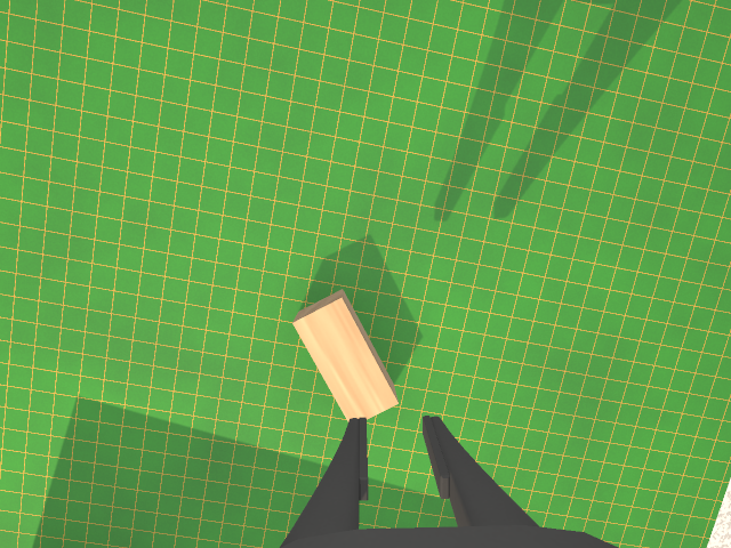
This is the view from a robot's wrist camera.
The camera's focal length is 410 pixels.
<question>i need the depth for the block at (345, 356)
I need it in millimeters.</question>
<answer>168 millimeters.</answer>
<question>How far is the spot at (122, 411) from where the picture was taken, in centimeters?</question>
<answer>18.8 centimeters.</answer>
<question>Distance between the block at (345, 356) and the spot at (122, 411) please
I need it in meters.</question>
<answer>0.108 meters.</answer>
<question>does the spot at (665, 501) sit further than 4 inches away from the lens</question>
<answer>Yes.</answer>
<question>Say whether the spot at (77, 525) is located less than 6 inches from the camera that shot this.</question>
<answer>No.</answer>
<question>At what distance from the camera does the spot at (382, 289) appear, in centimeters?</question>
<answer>18.4 centimeters.</answer>
